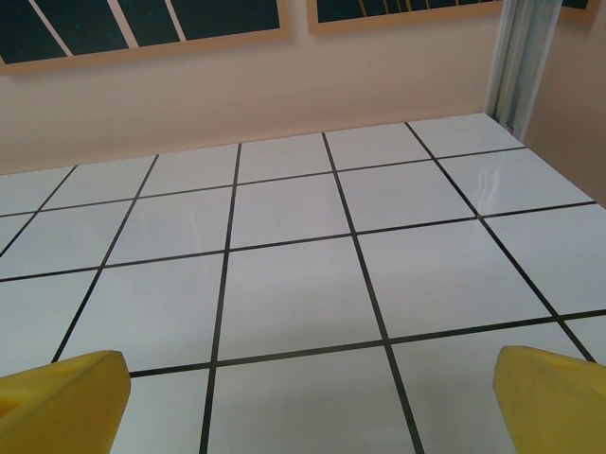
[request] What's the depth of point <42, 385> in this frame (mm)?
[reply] 73 millimetres
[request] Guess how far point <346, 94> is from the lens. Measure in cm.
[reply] 46.1 centimetres
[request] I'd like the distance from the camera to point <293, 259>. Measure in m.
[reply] 0.276 metres
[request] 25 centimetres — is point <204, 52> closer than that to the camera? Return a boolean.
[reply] False
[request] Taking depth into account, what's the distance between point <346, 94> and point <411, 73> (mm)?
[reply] 82 millimetres
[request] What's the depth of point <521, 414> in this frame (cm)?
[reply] 8.3 centimetres
